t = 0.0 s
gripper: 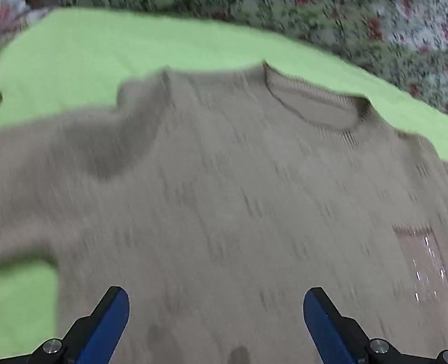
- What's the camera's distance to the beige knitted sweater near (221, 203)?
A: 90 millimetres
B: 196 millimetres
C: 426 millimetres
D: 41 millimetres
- B: 196 millimetres
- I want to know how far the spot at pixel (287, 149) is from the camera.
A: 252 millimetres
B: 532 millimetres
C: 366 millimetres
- A: 252 millimetres
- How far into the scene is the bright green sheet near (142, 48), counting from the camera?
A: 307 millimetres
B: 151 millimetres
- A: 307 millimetres
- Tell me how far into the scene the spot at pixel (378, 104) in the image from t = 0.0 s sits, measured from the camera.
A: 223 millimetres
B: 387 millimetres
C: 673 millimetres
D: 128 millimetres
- B: 387 millimetres
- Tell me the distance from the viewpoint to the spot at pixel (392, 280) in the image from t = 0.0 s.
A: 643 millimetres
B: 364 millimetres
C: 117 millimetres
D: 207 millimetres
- D: 207 millimetres
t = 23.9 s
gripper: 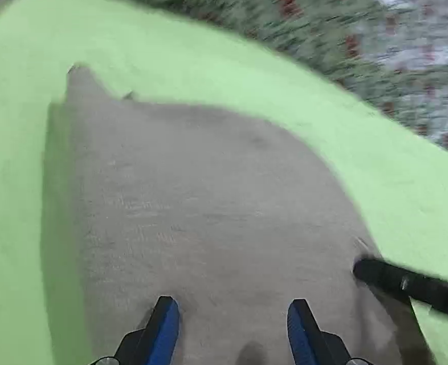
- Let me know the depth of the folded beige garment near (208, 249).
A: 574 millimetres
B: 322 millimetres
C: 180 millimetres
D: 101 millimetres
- C: 180 millimetres
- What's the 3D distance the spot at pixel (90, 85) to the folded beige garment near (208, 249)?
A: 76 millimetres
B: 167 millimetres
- B: 167 millimetres
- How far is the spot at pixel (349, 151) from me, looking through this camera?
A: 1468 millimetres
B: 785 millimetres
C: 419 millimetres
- C: 419 millimetres
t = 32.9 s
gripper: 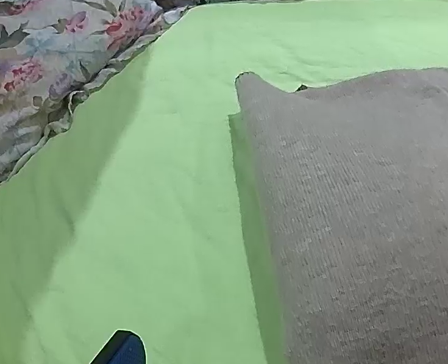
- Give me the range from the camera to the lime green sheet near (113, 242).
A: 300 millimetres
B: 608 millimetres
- A: 300 millimetres
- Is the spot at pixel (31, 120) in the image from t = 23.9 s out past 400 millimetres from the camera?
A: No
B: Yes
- A: No
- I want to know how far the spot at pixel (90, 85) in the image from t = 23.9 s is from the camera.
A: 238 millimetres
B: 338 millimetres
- A: 238 millimetres
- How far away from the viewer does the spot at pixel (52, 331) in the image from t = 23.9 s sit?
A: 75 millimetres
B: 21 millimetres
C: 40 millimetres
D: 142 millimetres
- D: 142 millimetres
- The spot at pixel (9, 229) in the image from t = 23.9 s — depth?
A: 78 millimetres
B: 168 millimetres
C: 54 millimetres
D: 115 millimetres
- B: 168 millimetres
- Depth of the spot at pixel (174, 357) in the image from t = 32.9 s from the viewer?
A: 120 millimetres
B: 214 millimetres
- B: 214 millimetres
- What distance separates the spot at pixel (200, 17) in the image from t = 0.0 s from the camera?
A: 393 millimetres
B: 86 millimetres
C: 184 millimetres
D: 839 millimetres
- A: 393 millimetres
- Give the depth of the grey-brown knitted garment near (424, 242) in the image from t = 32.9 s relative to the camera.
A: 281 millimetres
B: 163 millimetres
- B: 163 millimetres
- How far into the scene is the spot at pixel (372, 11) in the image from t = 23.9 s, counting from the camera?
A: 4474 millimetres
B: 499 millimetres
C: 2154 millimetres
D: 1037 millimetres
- B: 499 millimetres
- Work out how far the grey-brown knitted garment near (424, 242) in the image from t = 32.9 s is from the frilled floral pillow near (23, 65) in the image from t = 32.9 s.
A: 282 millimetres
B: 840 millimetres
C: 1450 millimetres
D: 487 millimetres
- D: 487 millimetres
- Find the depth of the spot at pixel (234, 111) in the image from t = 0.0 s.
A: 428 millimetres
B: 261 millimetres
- B: 261 millimetres
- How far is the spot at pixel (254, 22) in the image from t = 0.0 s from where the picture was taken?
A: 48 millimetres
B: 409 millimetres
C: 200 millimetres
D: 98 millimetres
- B: 409 millimetres
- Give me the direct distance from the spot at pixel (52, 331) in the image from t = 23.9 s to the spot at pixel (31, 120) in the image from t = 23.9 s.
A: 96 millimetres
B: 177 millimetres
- B: 177 millimetres
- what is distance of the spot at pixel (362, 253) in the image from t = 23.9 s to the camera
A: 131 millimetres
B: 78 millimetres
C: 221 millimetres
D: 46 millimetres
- C: 221 millimetres
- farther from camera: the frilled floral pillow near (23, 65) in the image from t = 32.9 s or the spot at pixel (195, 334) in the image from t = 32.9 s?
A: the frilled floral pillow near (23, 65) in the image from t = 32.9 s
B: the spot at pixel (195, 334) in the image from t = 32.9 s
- A: the frilled floral pillow near (23, 65) in the image from t = 32.9 s
